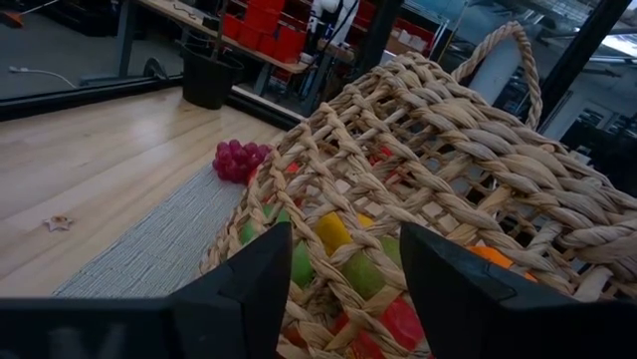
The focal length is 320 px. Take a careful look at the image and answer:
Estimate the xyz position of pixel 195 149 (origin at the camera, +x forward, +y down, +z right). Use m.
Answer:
(0.507, -0.051, -0.198)

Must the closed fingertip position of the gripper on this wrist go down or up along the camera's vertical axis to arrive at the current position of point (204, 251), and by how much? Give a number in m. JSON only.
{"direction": "down", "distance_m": 0.051}

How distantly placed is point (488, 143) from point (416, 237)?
9.0 cm

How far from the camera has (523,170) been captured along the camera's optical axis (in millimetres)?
146

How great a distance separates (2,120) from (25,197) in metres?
0.158

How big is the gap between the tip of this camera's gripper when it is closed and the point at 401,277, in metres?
0.026

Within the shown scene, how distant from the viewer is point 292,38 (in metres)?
2.280

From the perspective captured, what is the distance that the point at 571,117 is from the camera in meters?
3.859

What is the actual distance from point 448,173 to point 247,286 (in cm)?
12.1

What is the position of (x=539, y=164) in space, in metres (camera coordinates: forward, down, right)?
(0.147, -0.008, 0.100)

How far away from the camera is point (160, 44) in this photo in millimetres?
4316

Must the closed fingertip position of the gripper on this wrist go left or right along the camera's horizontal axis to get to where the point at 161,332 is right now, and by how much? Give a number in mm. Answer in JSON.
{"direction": "left", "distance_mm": 28}

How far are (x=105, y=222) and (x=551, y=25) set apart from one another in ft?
15.347

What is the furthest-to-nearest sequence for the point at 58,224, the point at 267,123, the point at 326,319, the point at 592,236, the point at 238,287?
the point at 267,123 → the point at 58,224 → the point at 326,319 → the point at 592,236 → the point at 238,287

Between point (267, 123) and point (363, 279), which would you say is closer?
point (363, 279)

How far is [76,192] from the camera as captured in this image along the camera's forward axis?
0.320 meters

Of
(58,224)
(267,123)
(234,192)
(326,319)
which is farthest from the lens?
(267,123)

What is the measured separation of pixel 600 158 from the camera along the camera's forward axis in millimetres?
3651

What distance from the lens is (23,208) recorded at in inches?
10.96

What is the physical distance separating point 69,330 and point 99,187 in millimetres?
370

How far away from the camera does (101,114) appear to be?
18.69 inches

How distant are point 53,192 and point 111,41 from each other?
460.8 centimetres

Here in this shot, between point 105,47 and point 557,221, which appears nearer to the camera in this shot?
point 557,221

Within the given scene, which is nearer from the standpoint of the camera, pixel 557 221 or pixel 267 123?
pixel 557 221

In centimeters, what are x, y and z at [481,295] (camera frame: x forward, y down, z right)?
(6.2, 2.2, 3.1)

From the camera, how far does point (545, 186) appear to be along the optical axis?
139 millimetres

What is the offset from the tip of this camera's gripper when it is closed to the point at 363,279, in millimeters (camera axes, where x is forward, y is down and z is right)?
(39, 26, 9)
